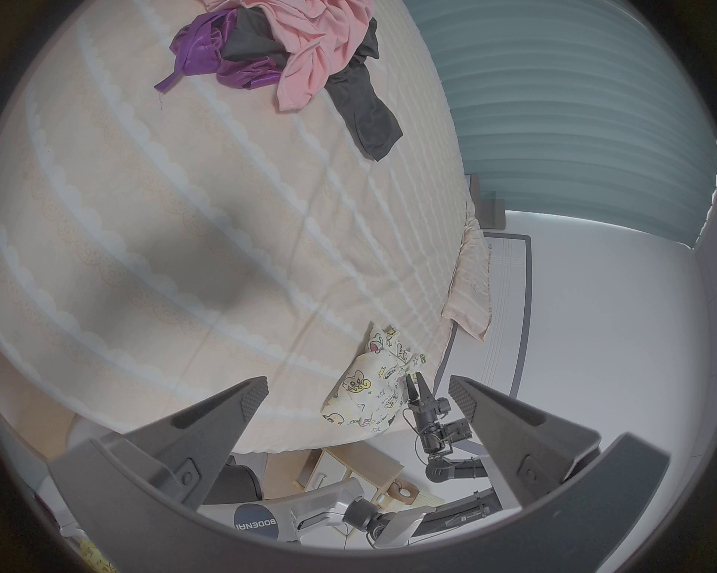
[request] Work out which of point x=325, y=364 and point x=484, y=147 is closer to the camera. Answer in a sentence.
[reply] Between point x=484, y=147 and point x=325, y=364, the nearer to the camera turns out to be point x=325, y=364.
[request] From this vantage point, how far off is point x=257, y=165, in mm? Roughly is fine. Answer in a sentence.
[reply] Relative to the camera, point x=257, y=165 sits at a depth of 166 mm.
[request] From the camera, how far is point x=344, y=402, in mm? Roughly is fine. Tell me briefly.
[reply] In camera coordinates, point x=344, y=402 has a depth of 293 mm.
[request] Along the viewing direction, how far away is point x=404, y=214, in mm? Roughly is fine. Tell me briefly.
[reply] The distance from the camera to point x=404, y=214 is 421 mm.
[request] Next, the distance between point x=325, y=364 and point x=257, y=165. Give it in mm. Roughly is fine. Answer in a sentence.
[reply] Point x=257, y=165 lies at a distance from point x=325, y=364 of about 282 mm.
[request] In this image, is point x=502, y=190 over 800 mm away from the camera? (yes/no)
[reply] Yes.
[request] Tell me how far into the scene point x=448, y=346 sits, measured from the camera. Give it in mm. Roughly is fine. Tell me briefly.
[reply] From the lens, point x=448, y=346 is about 1062 mm away.
